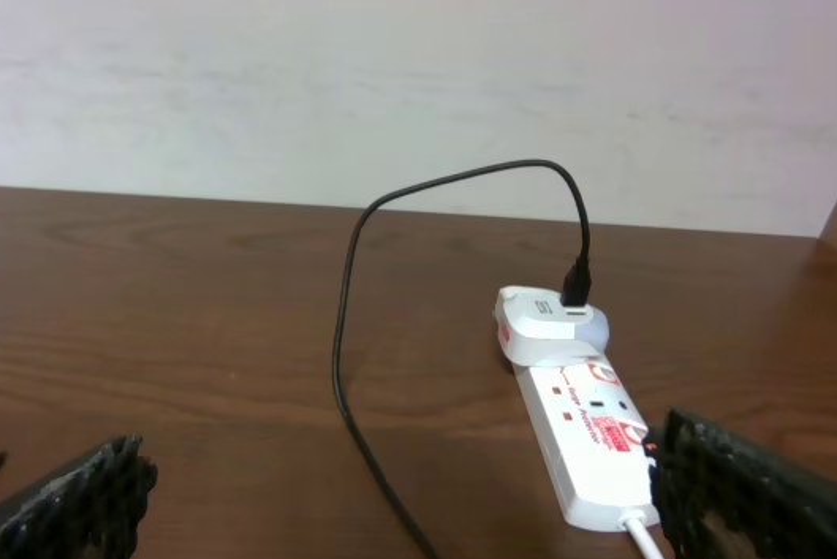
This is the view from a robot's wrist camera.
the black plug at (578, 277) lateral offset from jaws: right by 12.8 centimetres
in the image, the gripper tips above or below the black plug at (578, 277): below
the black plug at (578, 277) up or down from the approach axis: down
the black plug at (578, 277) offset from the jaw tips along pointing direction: 23.7 centimetres
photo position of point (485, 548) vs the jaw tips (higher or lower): lower
